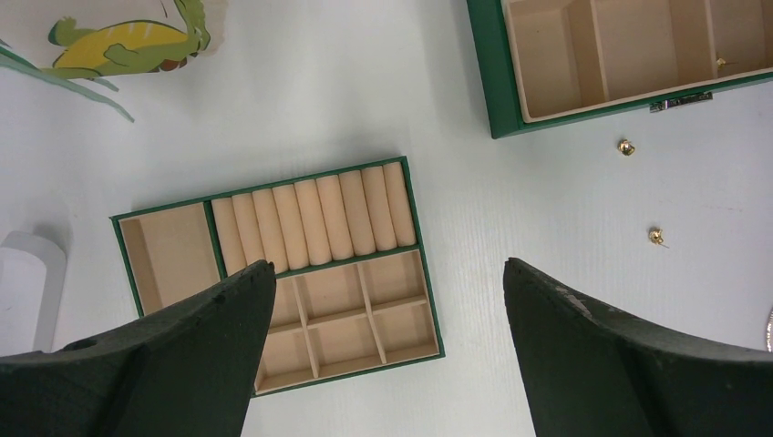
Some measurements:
<question>Would pushing the gold stud at (x=625, y=145) toward the gripper mean moving it rightward in the camera's view?</question>
<answer>no</answer>
<question>If the gripper's shell got scuffed by the gold stud at (x=625, y=145), which side, right or left in the camera's view, would the scuff least likely be on?</question>
<answer>left</answer>
<question>Which side of the divider tray at (x=173, y=249) would you tap to send it toward the middle of the picture, left or right?</question>
<answer>left</answer>
<question>If the divider tray at (x=173, y=249) were shoved to the left across the picture, would it head toward the middle or the edge?</question>
<answer>the edge</answer>
